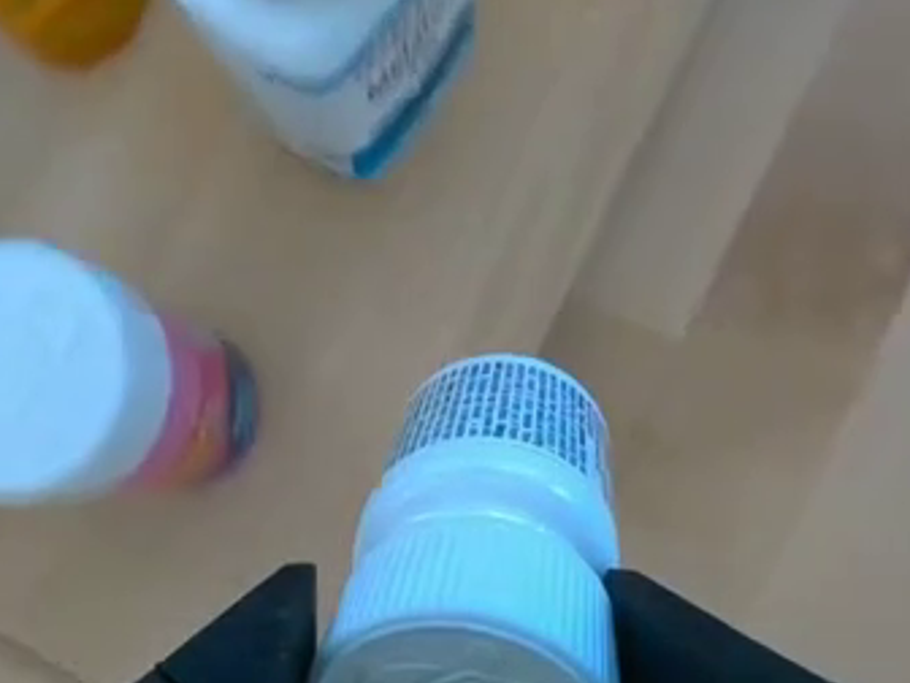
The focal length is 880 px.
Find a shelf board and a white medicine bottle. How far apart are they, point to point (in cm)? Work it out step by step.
Shelf board: at (816, 291), depth: about 23.5 cm
White medicine bottle: at (496, 456), depth: about 11.3 cm
Difference across the image: about 11.1 cm
Depth difference = 23.5 - 11.3 = 12.2 cm
Total distance = sqrt(difference across the image^2 + depth difference^2) = sqrt(11.1^2 + 12.2^2) = 16.5 cm
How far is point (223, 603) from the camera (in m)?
0.205
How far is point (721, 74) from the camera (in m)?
0.238
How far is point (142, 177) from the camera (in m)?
0.208
